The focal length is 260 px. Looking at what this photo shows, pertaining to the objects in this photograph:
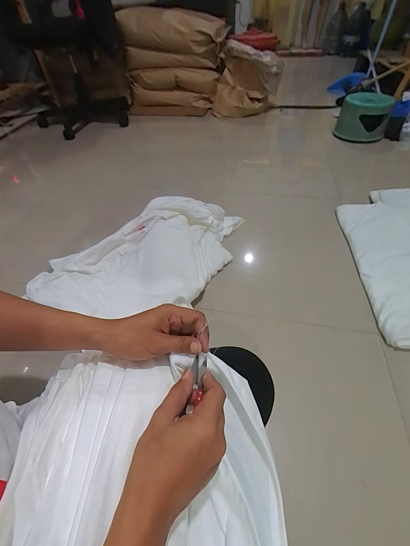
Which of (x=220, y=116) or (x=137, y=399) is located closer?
(x=137, y=399)

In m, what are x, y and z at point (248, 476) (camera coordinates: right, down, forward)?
(0.058, 0.271, 0.340)

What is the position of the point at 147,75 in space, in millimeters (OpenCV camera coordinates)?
(-369, -1258, 1628)

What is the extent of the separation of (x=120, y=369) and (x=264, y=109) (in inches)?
74.53

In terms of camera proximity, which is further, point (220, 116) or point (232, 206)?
point (220, 116)

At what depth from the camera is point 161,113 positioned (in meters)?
1.859

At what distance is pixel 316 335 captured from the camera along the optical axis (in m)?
0.598

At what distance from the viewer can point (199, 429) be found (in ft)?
0.811

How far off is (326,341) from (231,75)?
1.719 m

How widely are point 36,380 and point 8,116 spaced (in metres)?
1.976

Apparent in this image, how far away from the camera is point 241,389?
1.155 feet

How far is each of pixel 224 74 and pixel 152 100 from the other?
0.527 meters

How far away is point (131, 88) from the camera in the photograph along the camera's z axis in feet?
5.687

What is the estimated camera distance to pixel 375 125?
4.204 feet

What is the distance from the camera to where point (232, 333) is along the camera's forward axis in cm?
62.3

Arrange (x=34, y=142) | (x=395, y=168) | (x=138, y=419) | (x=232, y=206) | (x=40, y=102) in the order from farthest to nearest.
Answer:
1. (x=40, y=102)
2. (x=34, y=142)
3. (x=395, y=168)
4. (x=232, y=206)
5. (x=138, y=419)

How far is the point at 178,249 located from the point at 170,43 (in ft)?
4.821

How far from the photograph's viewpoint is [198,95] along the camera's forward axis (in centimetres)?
172.2

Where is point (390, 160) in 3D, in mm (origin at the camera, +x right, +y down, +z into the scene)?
(989, -604, 1364)

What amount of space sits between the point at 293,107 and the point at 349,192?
2.449 ft

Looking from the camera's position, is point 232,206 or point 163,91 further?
point 163,91

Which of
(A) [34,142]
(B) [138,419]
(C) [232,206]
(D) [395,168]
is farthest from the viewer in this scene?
(A) [34,142]

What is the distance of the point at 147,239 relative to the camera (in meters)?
0.764
